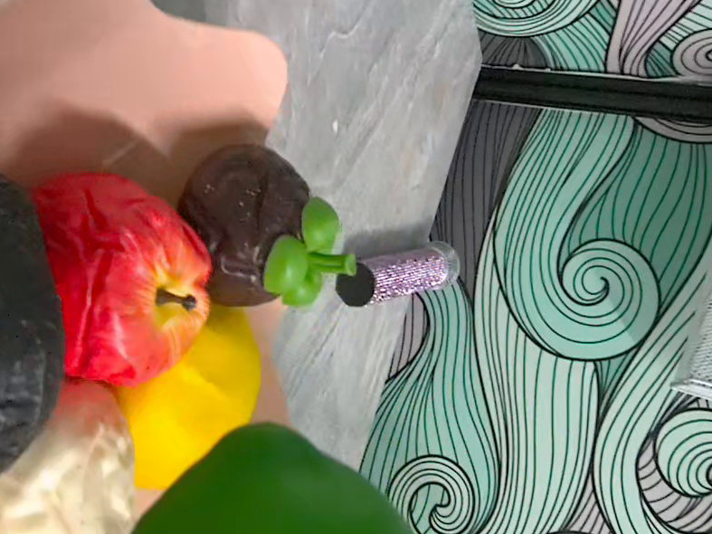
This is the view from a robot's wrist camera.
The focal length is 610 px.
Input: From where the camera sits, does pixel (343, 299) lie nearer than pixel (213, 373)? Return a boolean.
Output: False
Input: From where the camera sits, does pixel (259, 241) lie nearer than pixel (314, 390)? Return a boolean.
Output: True
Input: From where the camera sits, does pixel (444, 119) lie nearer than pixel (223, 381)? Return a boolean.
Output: False
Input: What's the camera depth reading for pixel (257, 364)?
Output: 10.3 inches.
